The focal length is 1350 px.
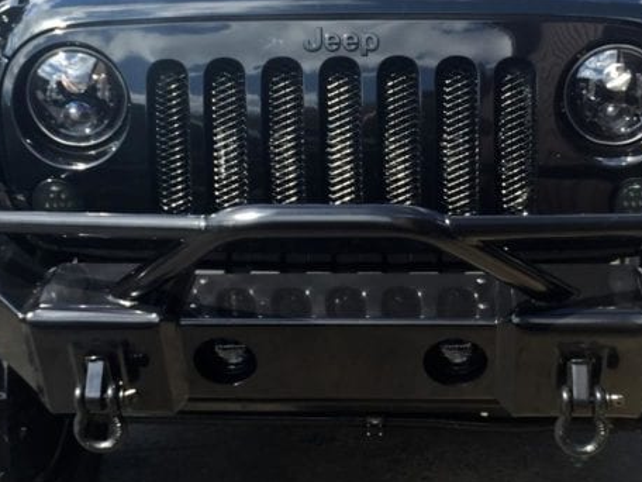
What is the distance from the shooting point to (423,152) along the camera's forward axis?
2.38m

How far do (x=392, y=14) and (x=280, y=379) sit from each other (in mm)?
659

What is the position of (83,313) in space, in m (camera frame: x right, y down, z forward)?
(-0.39, 0.12, 2.24)

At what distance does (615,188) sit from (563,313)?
355 mm

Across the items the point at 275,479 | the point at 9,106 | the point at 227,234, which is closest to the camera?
the point at 227,234

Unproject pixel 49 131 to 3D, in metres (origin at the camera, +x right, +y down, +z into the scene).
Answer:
(-0.50, -0.20, 2.50)

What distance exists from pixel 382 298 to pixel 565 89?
503 mm

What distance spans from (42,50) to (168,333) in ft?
1.96

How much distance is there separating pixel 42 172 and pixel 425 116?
28.4 inches

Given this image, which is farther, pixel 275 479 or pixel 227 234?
pixel 275 479

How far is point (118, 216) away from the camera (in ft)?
7.27

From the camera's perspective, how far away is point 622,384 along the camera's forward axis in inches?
89.1

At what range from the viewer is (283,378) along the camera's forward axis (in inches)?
90.9

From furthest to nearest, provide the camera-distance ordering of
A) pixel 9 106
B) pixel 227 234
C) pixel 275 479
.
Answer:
pixel 275 479
pixel 9 106
pixel 227 234

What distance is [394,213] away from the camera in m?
2.10

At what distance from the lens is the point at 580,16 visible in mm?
2351

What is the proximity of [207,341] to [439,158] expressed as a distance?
522 mm

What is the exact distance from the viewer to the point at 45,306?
2.28m

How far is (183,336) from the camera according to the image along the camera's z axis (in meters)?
2.25

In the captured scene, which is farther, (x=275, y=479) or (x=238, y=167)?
(x=275, y=479)

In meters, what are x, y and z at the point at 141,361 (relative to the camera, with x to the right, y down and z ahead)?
(-0.30, 0.20, 2.29)

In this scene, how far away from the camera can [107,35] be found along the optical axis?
2420 millimetres

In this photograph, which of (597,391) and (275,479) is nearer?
(597,391)
